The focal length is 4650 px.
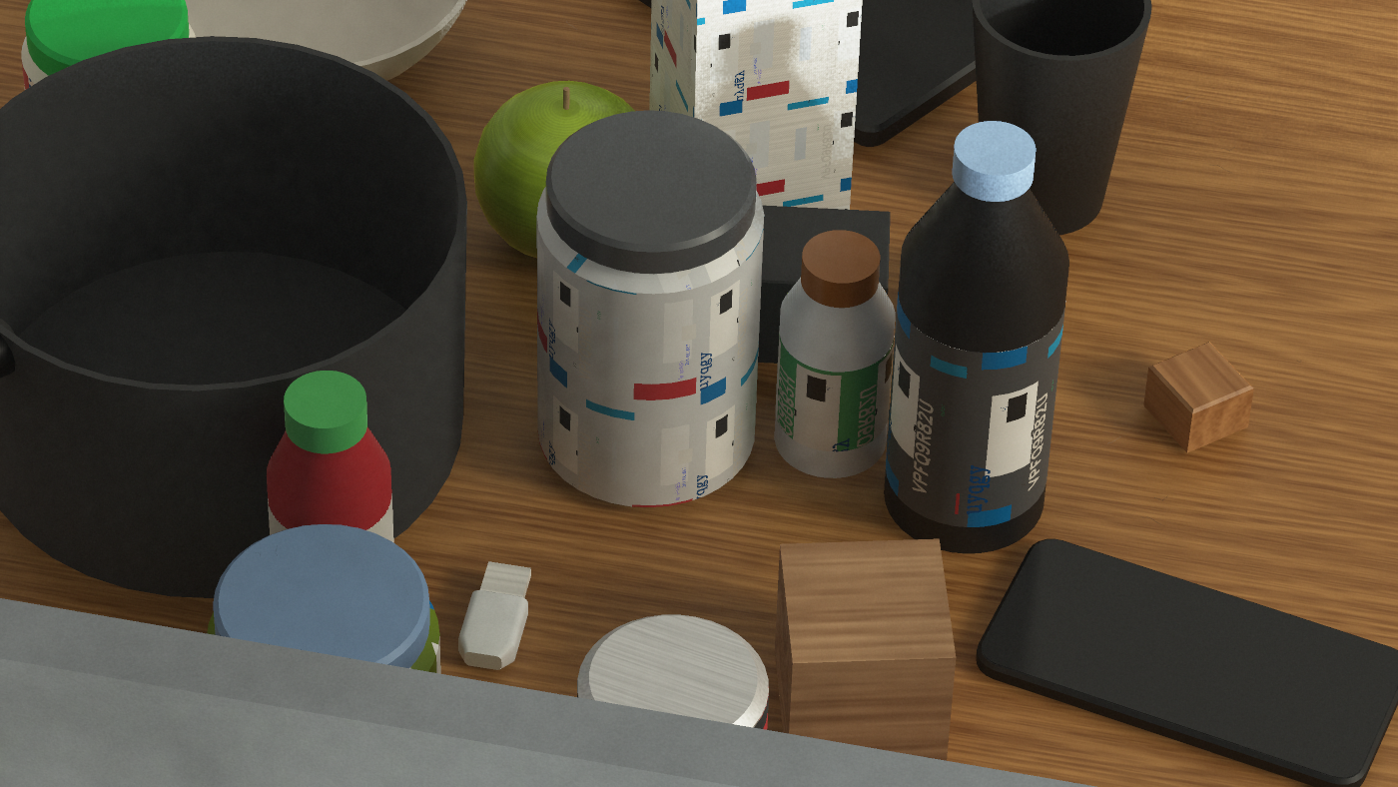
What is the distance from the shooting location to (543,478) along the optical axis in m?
1.833

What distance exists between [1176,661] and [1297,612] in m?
0.061

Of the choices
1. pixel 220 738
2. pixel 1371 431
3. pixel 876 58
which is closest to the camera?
pixel 220 738

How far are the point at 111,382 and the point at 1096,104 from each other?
0.432 meters

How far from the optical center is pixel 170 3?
1884 millimetres

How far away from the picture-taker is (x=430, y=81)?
2001 millimetres

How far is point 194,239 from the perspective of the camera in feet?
6.264

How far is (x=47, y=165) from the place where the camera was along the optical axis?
184.5 cm

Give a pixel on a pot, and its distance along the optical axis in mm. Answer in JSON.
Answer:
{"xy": [211, 279], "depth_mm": 1904}

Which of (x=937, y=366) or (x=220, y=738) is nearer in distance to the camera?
(x=220, y=738)

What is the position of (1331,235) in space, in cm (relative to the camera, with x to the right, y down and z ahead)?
(26.5, -6.6, 194.4)

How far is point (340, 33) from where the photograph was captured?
6.614 ft

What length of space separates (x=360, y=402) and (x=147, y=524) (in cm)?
12.0

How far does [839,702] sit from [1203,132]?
39.9cm

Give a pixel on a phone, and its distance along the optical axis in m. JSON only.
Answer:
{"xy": [1192, 664], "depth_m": 1.759}

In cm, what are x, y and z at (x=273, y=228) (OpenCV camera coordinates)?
(-17.5, -6.8, 190.6)

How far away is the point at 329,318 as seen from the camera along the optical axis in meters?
1.889

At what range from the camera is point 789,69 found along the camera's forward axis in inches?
72.85

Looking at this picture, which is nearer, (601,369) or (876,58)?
(601,369)
